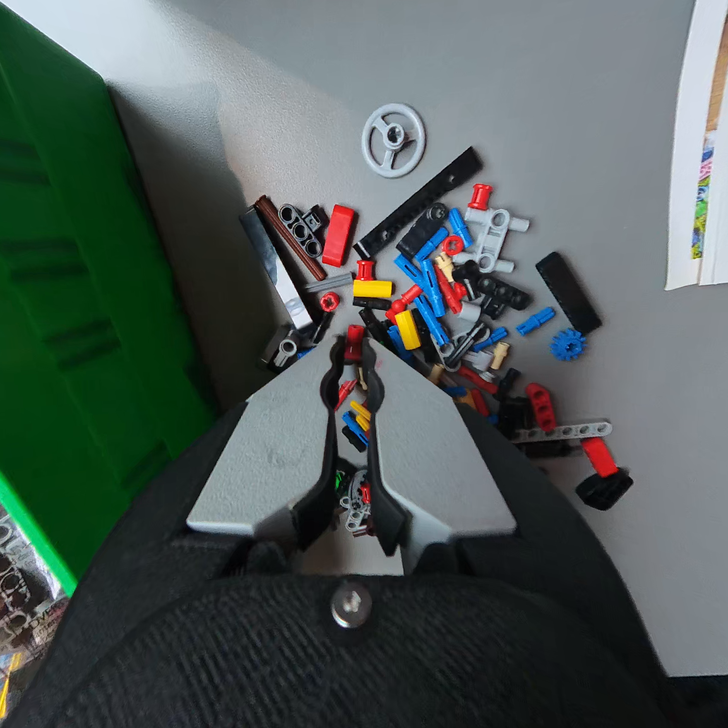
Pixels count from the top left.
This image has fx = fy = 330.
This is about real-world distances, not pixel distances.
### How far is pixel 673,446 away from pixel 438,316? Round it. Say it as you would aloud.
Fourteen centimetres

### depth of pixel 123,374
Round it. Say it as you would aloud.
Eleven centimetres

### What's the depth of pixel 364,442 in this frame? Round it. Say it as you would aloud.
Seventeen centimetres

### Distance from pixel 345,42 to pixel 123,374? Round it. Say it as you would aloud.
Fourteen centimetres

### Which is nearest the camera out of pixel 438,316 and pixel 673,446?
Pixel 438,316

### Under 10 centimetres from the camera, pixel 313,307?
No

